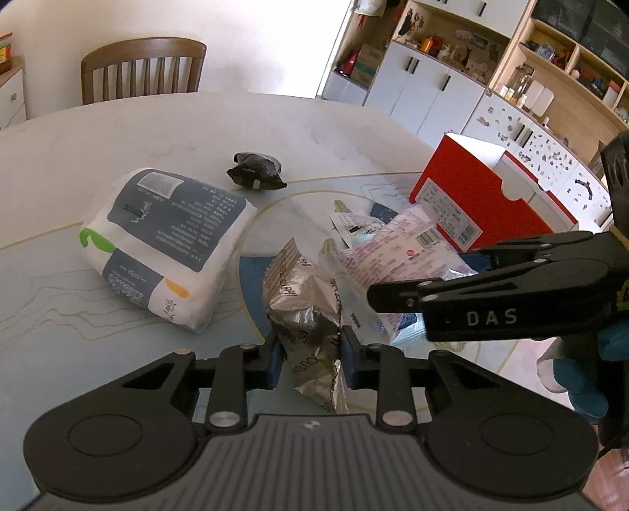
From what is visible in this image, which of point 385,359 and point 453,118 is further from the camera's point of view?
point 453,118

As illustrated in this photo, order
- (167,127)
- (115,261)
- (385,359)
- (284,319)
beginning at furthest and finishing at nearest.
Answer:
(167,127) → (115,261) → (284,319) → (385,359)

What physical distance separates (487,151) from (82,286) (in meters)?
0.57

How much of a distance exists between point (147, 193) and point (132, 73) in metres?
0.88

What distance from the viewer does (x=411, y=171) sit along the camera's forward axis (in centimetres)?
42.6

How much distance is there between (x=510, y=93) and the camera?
58.73 inches

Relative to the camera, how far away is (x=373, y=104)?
217.8 centimetres

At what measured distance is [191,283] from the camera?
0.16m

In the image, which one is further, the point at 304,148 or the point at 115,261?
the point at 304,148

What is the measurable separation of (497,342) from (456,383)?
0.779ft

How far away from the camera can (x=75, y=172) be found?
23.4 centimetres

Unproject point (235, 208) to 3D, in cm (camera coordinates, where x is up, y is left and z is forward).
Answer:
(3.4, 4.9, 17.7)

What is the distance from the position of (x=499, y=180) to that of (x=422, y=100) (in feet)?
6.66

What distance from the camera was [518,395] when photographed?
58 mm

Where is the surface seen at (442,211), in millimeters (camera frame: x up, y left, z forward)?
(63, -159, 338)

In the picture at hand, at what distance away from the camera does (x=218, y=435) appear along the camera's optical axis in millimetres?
55

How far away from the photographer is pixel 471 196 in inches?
11.85

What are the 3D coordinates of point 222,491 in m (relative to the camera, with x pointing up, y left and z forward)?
(-0.040, 0.016, 0.038)

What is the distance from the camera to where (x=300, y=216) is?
0.928 ft

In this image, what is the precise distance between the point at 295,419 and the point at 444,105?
7.399ft

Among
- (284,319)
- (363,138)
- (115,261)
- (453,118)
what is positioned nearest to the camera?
(284,319)

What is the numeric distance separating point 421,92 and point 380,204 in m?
2.04

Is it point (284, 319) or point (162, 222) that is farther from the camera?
point (162, 222)
